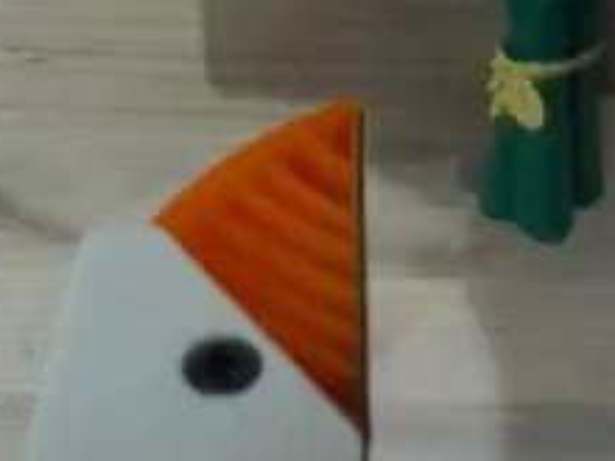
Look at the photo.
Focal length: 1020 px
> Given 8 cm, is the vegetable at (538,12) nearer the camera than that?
no
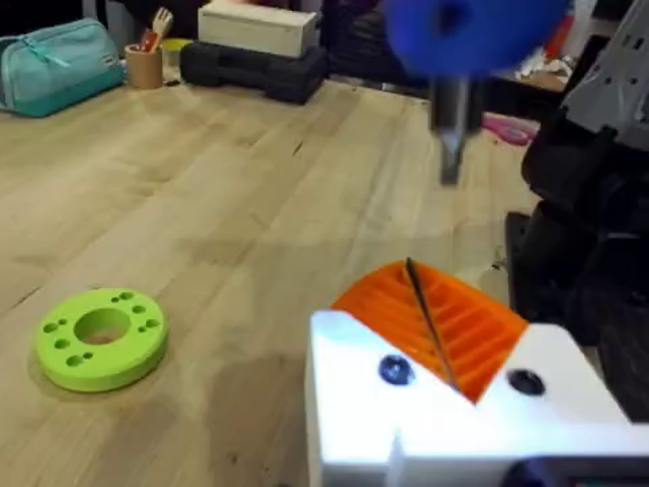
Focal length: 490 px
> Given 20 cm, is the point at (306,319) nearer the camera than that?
no
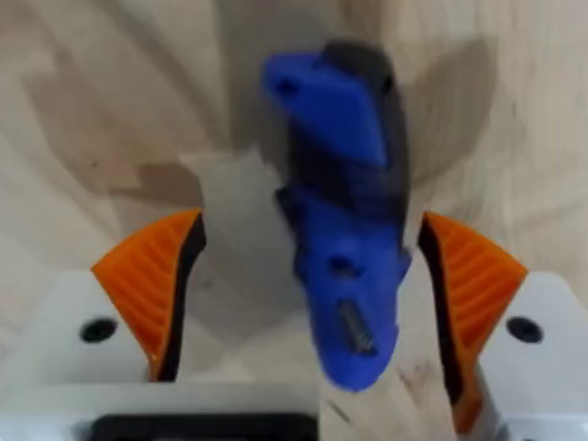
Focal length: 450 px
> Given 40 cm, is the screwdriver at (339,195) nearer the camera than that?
yes
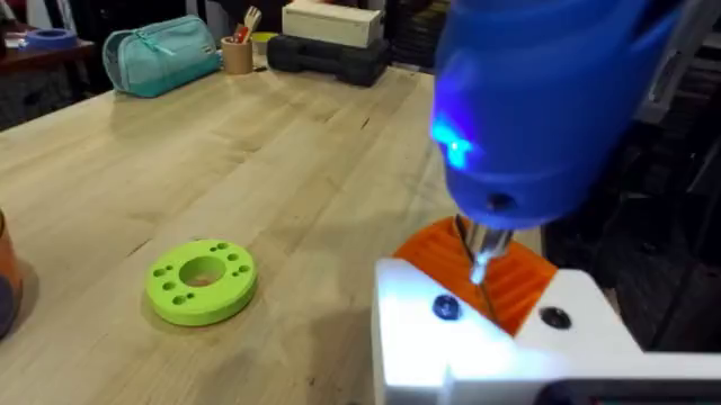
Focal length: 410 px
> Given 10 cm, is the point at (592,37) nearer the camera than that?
yes
